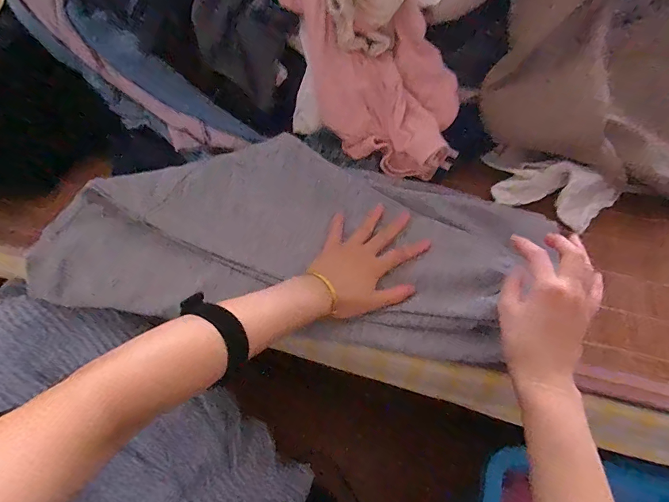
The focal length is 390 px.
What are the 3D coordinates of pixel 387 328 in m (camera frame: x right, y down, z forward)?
(0.061, 0.088, 0.444)

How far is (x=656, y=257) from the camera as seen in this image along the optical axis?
1.613 ft

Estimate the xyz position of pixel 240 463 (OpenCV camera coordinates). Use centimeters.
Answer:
(-11.0, 24.9, 45.7)

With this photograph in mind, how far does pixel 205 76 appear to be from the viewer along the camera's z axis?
1.814 feet

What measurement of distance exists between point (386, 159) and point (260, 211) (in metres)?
0.193

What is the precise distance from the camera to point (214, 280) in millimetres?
471

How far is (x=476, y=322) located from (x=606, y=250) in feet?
0.727

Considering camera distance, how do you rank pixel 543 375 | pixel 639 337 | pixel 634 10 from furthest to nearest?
1. pixel 634 10
2. pixel 639 337
3. pixel 543 375

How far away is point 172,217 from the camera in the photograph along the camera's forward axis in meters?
0.488

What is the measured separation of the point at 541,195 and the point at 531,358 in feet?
0.917

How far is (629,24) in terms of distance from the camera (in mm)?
526

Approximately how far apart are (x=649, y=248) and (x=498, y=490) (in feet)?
1.184

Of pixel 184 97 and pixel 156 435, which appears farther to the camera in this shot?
pixel 184 97

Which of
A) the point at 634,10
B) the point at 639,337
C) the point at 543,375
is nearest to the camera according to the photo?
the point at 543,375

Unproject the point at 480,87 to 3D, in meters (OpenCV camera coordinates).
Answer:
(0.194, -0.217, 0.519)

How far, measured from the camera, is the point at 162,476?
430 millimetres

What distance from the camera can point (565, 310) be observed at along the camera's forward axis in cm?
33.3

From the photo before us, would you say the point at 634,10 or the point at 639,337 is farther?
the point at 634,10

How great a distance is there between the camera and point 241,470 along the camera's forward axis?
45.4 cm

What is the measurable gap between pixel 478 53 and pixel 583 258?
0.310 m

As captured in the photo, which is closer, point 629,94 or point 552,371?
point 552,371

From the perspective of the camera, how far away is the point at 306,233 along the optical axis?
0.500 m

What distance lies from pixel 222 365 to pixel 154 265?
0.693ft
